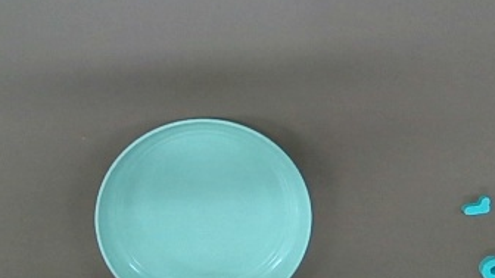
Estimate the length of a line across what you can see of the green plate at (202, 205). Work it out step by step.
True size ≈ 19.8 cm
Edges: (96, 218), (311, 218)
Apparent size = 311 − 96 = 215 px
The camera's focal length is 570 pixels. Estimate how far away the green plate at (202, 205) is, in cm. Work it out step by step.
Depth = focal length × true size / apparent size = 570 × 19.8 / 215 = 52.5 cm
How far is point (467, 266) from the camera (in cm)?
57.0
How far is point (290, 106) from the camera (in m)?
0.53
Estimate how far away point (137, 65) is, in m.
0.52
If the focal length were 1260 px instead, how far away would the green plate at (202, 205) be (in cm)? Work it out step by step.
Depth = focal length × true size / apparent size = 1260 × 19.8 / 215 = 116.0 cm
